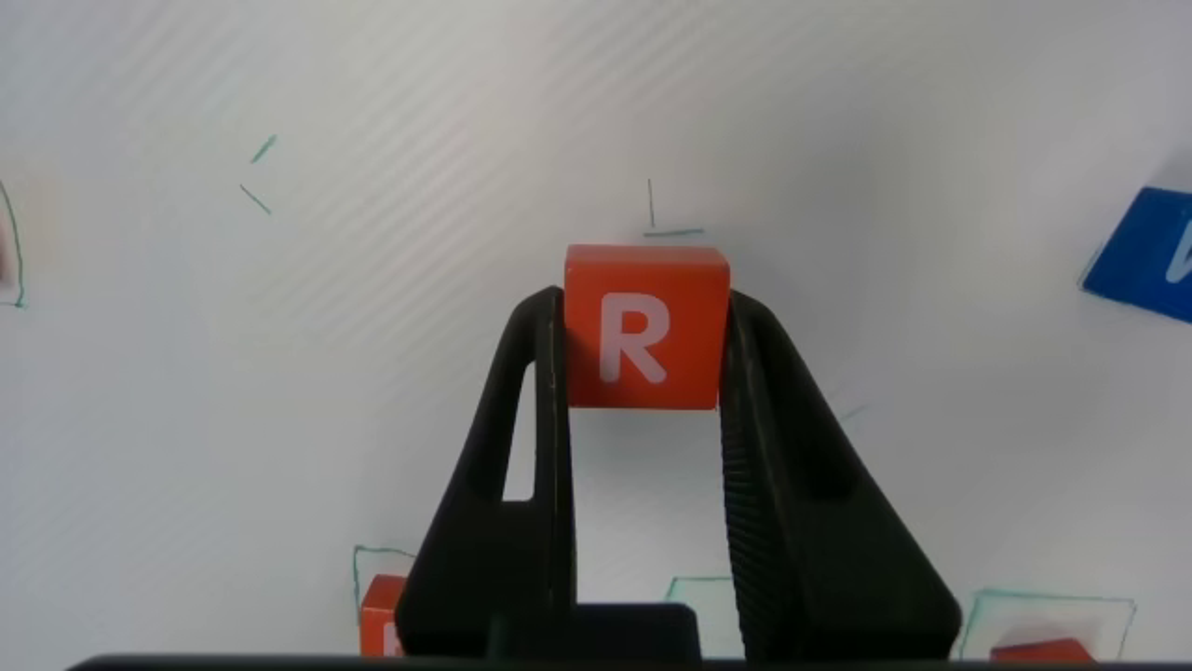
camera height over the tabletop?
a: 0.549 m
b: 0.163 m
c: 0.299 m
b: 0.163 m
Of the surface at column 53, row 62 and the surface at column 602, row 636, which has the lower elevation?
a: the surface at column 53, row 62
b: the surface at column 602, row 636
a: the surface at column 53, row 62
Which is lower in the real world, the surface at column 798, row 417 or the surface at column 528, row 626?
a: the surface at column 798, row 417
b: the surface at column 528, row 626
a: the surface at column 798, row 417
